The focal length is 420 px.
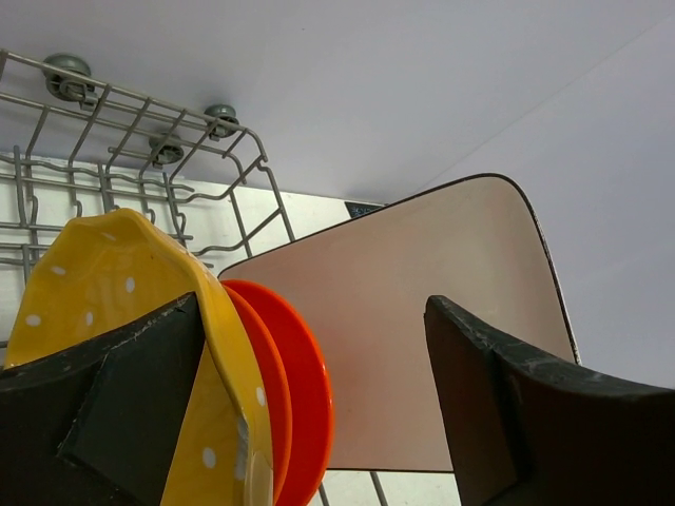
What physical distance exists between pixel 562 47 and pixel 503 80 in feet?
0.235

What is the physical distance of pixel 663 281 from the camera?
50.1 centimetres

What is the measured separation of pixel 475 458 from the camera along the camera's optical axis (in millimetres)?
98

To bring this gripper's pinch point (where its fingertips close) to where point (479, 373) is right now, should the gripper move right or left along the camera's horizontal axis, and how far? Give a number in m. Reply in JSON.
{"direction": "right", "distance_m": 0.040}

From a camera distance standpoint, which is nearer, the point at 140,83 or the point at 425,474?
the point at 140,83

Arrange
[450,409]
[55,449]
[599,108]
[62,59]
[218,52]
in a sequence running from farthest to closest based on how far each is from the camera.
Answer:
[599,108], [218,52], [62,59], [450,409], [55,449]

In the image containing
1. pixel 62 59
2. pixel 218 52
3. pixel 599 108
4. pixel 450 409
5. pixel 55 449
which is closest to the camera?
pixel 55 449

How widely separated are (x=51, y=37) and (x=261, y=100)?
166 mm

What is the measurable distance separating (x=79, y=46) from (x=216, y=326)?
24.8 centimetres

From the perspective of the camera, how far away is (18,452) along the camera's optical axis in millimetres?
62

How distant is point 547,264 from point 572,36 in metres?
0.401

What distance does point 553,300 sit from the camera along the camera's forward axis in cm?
20.0

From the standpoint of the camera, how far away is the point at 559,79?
21.26 inches

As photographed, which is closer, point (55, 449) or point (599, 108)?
point (55, 449)

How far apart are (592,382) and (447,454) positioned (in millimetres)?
179

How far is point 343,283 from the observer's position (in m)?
0.271

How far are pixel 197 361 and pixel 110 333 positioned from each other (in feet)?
0.130

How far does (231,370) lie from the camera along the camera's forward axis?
13.4 cm

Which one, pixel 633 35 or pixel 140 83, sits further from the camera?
pixel 633 35

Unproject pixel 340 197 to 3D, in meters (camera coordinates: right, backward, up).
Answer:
(0.016, -0.613, 0.087)

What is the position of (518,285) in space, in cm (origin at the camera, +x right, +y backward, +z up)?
(9.6, -20.9, -1.4)

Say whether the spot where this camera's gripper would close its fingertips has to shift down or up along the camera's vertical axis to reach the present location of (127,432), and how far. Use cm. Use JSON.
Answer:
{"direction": "down", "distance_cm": 2.3}

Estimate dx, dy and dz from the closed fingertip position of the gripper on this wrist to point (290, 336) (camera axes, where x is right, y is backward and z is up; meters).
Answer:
(-0.016, -0.081, -0.028)

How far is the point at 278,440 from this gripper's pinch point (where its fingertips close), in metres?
0.088

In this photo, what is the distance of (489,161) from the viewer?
2.065 feet

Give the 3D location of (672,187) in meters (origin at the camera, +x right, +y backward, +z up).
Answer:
(0.414, -0.494, 0.084)

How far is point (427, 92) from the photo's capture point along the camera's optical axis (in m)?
0.463
